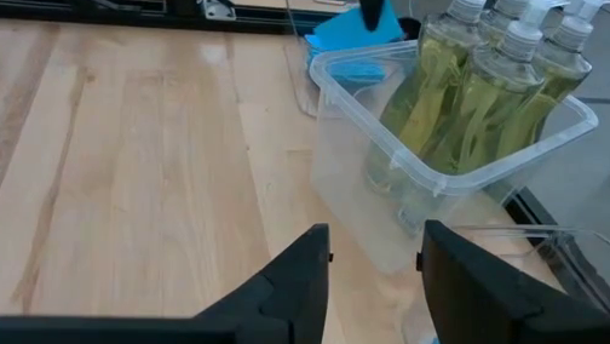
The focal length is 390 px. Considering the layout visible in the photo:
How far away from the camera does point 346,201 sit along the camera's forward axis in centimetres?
39.3

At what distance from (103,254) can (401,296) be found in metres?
0.27

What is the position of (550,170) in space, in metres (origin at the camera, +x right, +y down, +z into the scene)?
(1.341, -0.010, 2.026)

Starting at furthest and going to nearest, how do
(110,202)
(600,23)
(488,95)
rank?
(600,23), (110,202), (488,95)

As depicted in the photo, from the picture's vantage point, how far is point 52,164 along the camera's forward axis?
1.357ft

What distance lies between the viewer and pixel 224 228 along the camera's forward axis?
389 millimetres

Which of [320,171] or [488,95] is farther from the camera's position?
[320,171]

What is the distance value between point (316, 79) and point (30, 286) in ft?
0.94

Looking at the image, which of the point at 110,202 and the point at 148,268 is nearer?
the point at 148,268

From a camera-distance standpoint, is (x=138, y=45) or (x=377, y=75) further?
(x=138, y=45)

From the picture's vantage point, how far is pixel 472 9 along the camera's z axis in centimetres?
32.1

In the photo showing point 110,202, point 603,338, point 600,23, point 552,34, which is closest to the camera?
point 603,338

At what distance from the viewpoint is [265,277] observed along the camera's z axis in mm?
73

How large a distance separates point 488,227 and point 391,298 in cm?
16.8

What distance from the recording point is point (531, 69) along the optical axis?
293mm

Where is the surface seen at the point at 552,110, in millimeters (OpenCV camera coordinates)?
(266, -66, 397)

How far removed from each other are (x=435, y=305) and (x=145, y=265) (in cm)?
31.2

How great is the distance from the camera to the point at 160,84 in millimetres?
543

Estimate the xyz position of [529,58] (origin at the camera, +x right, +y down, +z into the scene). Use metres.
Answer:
(0.175, -0.088, 0.289)

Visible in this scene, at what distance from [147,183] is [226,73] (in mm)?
241

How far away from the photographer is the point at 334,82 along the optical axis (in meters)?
0.33

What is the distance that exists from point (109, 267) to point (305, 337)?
1.063 ft

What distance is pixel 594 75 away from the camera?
303.0 centimetres
